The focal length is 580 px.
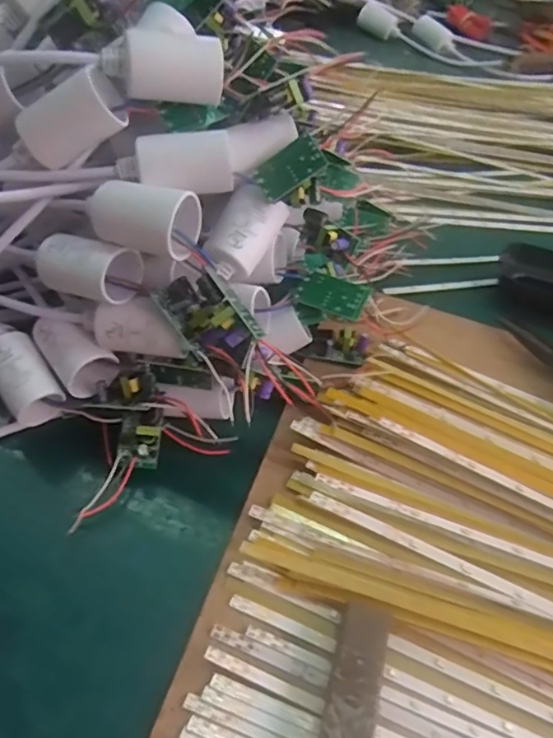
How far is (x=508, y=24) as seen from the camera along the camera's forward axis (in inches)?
29.74

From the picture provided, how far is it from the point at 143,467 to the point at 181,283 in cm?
9.9

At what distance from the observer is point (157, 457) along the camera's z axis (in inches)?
11.97

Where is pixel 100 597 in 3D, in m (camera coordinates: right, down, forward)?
(-0.081, 0.105, 0.268)

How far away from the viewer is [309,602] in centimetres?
26.6

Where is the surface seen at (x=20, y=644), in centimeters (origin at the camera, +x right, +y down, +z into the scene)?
(-11.1, 11.9, 25.2)

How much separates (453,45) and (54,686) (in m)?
0.734

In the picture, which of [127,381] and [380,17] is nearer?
[127,381]

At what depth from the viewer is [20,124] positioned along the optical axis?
0.863 ft

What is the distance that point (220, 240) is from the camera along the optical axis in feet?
0.962

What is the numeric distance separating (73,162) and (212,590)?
211mm

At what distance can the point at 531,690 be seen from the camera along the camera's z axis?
252mm

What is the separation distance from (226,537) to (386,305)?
20.1 cm

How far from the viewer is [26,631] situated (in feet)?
0.839

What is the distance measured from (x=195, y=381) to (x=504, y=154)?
41.3cm

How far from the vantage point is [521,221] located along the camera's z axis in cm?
49.5

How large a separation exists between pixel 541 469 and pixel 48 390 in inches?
10.02

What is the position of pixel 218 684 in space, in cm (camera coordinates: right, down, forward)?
(-2.4, 13.2, 24.3)

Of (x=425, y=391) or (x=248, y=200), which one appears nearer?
(x=248, y=200)

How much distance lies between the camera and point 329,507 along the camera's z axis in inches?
10.85

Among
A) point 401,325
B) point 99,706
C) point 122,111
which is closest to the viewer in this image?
point 99,706

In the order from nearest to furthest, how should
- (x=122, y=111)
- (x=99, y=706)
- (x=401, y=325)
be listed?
(x=99, y=706), (x=122, y=111), (x=401, y=325)

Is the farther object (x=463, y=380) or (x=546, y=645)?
(x=463, y=380)
